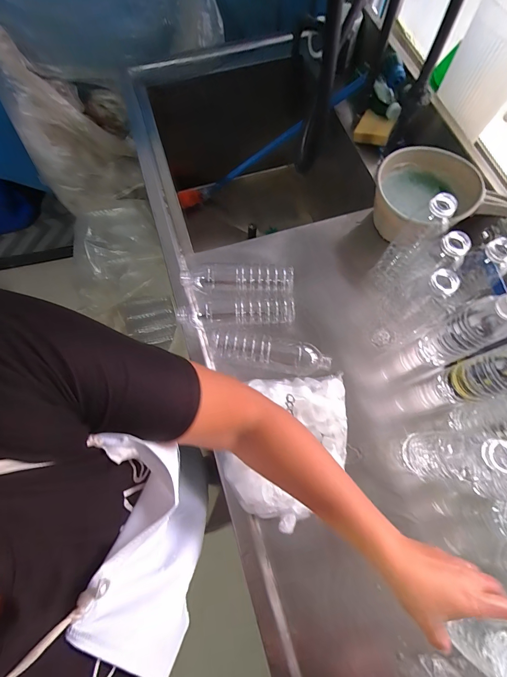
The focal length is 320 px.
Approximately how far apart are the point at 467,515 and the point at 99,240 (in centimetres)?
118.1

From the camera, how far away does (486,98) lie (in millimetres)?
625

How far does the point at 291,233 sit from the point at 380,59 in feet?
1.332

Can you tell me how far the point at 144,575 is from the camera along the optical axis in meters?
0.271

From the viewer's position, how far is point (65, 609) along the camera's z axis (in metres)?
0.194

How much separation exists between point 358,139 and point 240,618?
1730 millimetres

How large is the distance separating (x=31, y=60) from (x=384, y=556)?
1633mm

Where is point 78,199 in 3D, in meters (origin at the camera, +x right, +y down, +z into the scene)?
(-0.635, -0.504, 1.147)

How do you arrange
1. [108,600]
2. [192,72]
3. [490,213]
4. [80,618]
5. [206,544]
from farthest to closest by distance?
[206,544] > [192,72] > [490,213] > [108,600] > [80,618]

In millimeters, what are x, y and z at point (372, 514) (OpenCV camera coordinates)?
(128, 190, 342)

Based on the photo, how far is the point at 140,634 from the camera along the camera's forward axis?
25.1cm

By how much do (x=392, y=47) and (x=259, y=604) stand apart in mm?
1004

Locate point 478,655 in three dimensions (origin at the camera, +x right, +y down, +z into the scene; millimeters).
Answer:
(261, 368, 368)

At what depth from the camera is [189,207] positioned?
110.9 cm

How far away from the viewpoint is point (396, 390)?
2.052ft

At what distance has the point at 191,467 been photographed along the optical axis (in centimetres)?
59.9

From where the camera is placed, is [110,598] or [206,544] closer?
[110,598]

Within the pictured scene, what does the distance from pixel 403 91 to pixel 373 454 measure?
0.663 meters

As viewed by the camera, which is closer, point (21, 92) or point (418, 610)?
point (418, 610)

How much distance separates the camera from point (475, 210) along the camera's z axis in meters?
0.541

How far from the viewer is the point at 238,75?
873 millimetres

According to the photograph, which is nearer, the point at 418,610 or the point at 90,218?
the point at 418,610

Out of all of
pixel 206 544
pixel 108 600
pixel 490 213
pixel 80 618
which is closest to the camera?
pixel 80 618
